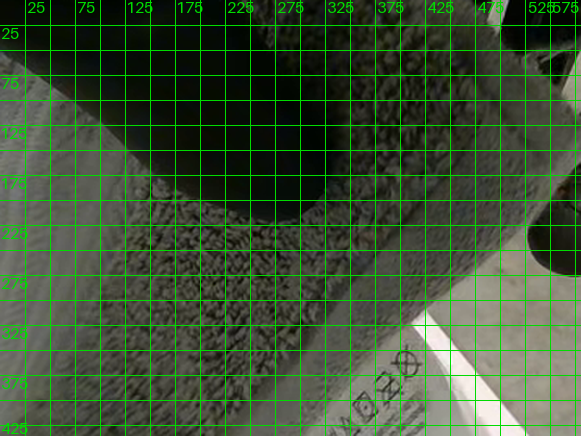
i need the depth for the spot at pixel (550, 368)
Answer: Somewhere near 71.3 cm.
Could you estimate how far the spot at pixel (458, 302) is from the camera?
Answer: Looks like 75.5 cm.
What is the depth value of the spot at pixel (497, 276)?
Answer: The camera is 72.4 cm from the spot at pixel (497, 276).
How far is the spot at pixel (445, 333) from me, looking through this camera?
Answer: The depth is 77.2 cm.
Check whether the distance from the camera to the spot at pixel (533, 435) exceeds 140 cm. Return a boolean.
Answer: false
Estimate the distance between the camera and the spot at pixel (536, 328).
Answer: The camera is 71.2 cm from the spot at pixel (536, 328).
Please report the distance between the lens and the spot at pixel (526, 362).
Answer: 72.7 cm from the camera.
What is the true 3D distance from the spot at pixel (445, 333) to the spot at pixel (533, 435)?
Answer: Approximately 16.5 cm.
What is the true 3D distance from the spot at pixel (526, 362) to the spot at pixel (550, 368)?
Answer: Around 2.9 cm.
